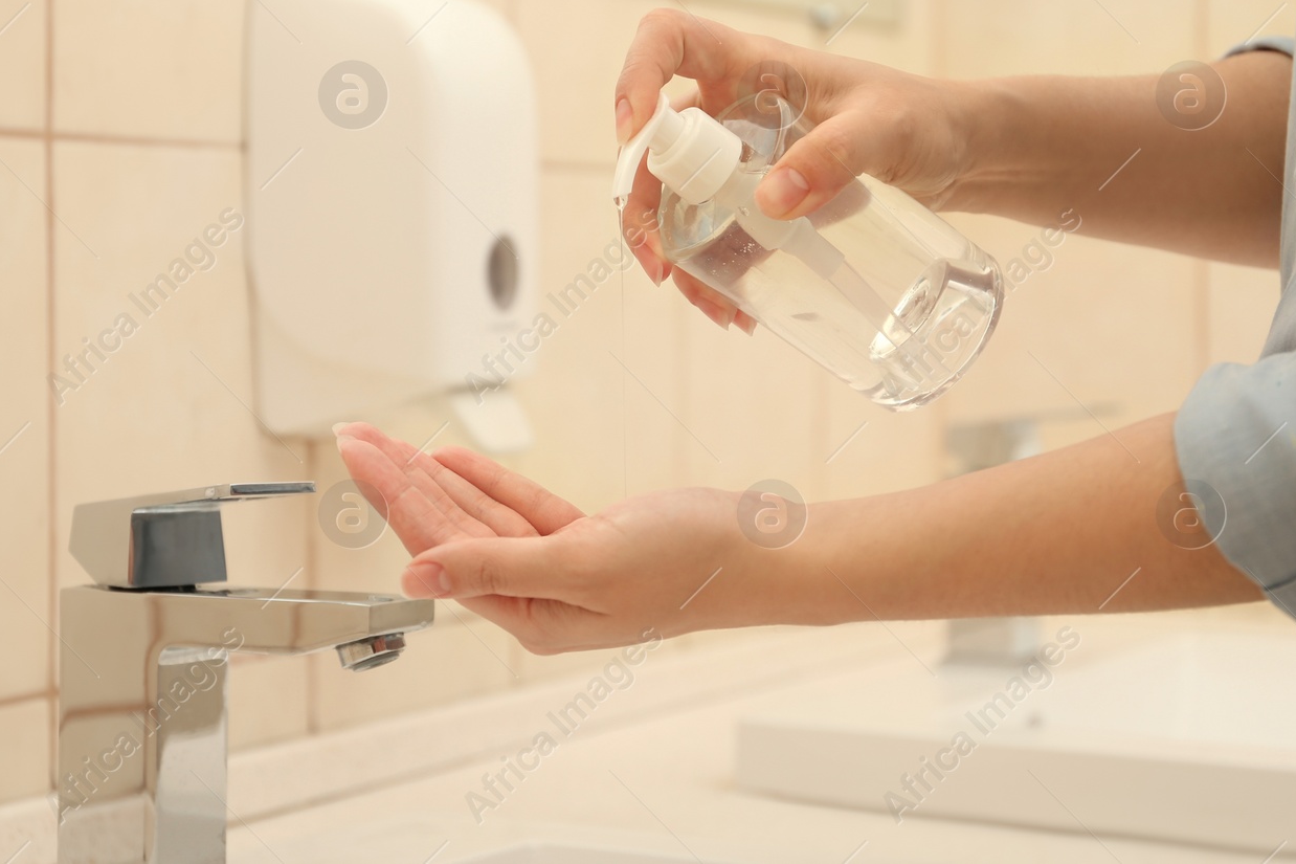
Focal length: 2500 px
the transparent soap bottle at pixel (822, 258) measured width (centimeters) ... 7
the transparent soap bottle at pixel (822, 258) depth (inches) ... 38
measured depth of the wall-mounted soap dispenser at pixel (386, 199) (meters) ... 1.16
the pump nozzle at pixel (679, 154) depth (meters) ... 0.90
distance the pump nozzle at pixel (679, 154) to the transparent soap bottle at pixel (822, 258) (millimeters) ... 84
